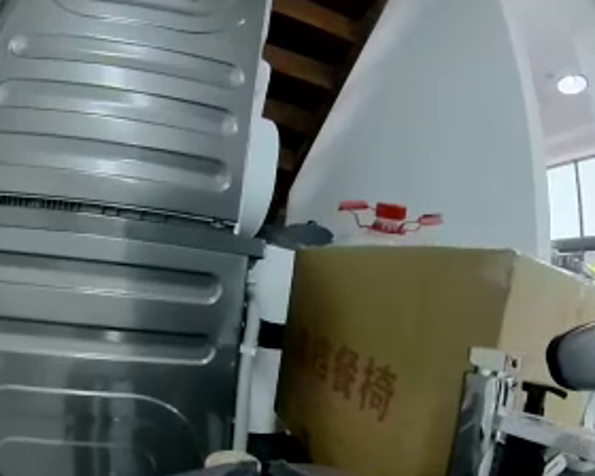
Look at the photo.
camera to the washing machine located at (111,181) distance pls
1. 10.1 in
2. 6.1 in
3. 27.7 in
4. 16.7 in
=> 4.
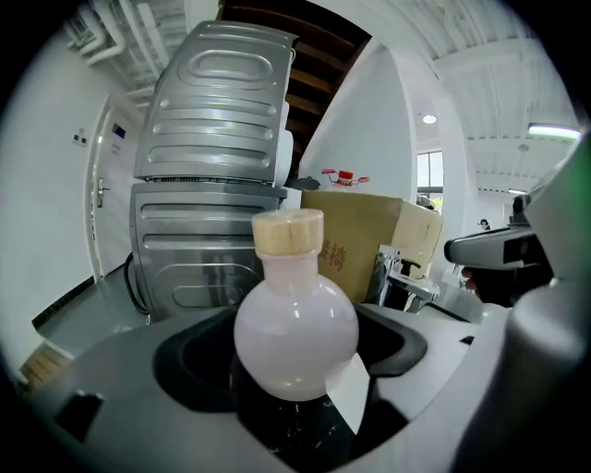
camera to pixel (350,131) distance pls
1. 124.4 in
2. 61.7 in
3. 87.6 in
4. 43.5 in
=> 4.
